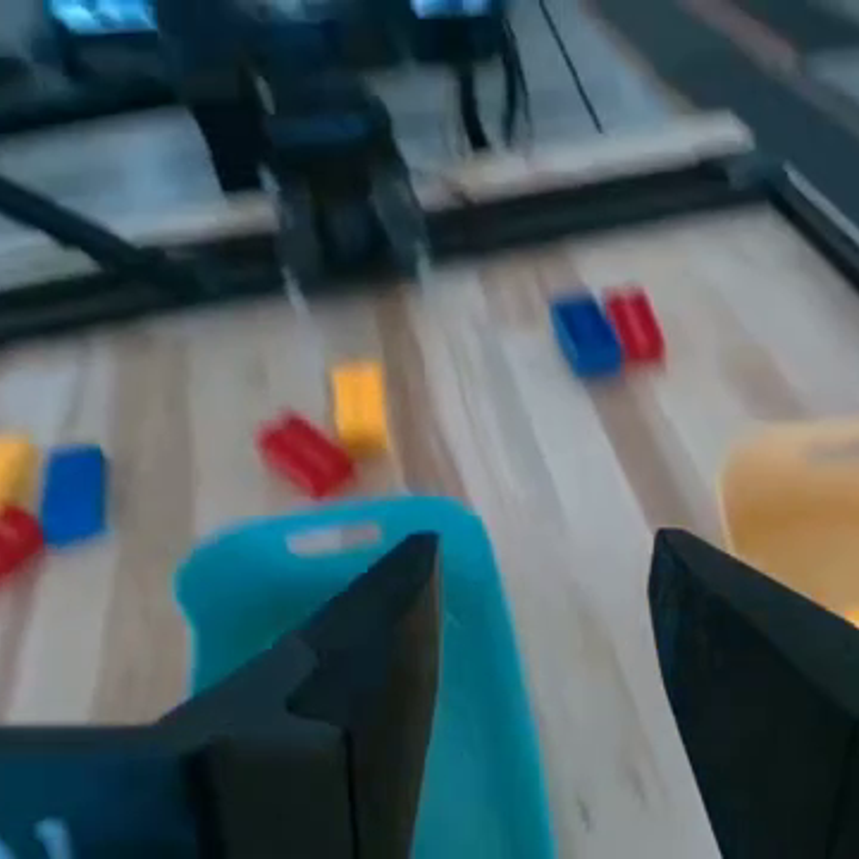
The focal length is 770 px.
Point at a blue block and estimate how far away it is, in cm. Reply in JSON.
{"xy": [72, 509], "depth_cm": 45.8}
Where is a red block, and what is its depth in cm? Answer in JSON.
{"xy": [306, 456], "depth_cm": 47.5}
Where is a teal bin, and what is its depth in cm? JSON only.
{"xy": [263, 573], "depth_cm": 37.5}
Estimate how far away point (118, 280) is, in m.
0.635
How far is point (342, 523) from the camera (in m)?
0.369
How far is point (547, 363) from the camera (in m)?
0.547
